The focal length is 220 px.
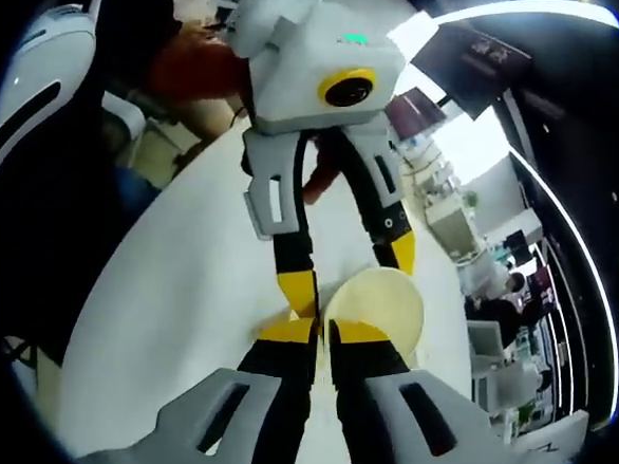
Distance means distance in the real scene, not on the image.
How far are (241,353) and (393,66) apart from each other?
0.991ft

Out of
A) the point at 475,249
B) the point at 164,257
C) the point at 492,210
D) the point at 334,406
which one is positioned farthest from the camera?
the point at 492,210

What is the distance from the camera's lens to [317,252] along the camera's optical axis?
40.2 centimetres

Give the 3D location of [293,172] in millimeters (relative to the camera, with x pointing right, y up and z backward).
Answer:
(-10, 35, -131)

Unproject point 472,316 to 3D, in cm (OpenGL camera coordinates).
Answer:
(140.3, -77.2, -146.9)

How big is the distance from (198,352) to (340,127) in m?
0.26

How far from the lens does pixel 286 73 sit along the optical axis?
79mm

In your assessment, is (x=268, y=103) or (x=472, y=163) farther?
(x=472, y=163)

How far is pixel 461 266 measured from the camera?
2.26 meters

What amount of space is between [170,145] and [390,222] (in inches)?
53.18

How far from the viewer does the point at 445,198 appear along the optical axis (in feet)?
12.39

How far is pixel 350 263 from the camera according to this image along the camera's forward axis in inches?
17.64

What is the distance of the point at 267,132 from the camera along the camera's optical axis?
11.9 cm

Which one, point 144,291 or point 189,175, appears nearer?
point 144,291

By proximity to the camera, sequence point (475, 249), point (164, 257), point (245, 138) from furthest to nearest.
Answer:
point (475, 249) > point (164, 257) > point (245, 138)

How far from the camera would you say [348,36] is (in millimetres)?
67

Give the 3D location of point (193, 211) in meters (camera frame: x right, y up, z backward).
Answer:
(-0.158, 0.025, -0.275)

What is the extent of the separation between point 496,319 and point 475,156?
430.6 centimetres

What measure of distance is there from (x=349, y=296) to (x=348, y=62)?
4.69 inches

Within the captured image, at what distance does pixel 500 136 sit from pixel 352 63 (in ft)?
19.07

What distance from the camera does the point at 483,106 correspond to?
0.47 m

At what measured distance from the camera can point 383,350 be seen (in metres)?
0.08

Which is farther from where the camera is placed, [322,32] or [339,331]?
[339,331]
